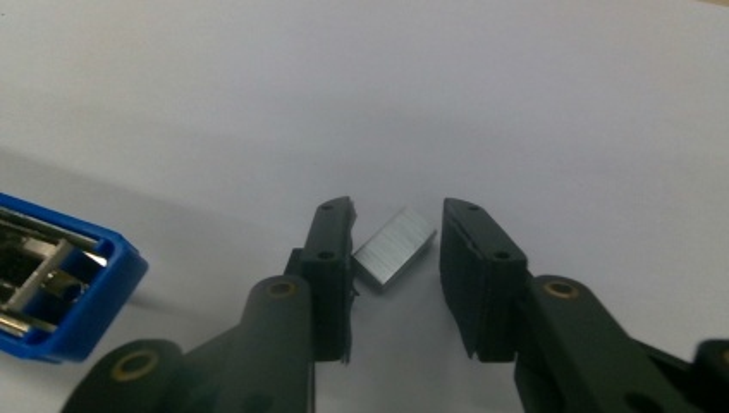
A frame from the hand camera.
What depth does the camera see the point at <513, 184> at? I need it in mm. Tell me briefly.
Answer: About 128 mm from the camera.
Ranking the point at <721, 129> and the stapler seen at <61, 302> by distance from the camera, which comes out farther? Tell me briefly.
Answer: The point at <721, 129> is the more distant one.
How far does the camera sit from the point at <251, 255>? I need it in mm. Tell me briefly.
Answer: It's 110 mm away.
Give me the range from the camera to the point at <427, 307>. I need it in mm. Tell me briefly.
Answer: 105 mm or so.
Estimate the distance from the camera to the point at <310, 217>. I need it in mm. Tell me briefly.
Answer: It's 117 mm away.
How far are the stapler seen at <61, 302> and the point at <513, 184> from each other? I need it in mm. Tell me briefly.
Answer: Roughly 125 mm.
